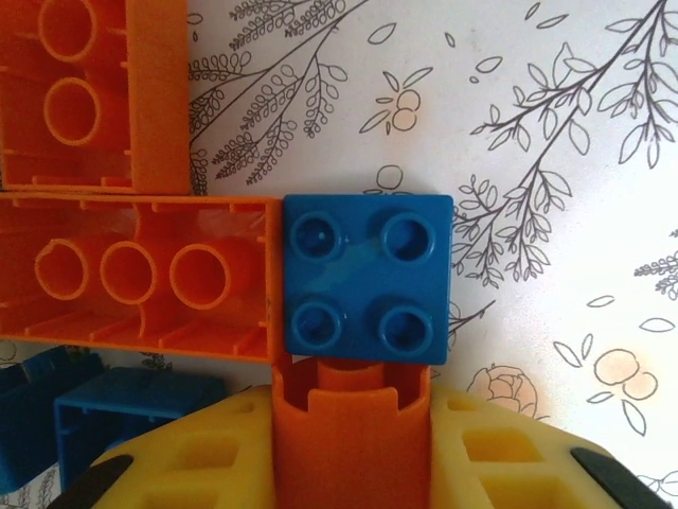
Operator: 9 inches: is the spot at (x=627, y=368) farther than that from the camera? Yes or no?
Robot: no
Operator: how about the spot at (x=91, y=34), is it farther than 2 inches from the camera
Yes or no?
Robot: yes
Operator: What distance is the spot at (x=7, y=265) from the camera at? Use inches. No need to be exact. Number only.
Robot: 4
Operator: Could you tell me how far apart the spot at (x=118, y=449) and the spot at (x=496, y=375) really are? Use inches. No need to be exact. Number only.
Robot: 3
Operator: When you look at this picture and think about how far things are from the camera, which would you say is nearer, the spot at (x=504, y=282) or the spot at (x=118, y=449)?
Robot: spot at (x=118, y=449)
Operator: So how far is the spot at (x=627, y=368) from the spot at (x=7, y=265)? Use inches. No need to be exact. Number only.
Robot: 5
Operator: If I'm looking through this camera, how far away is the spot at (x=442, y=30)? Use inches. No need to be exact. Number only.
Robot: 3
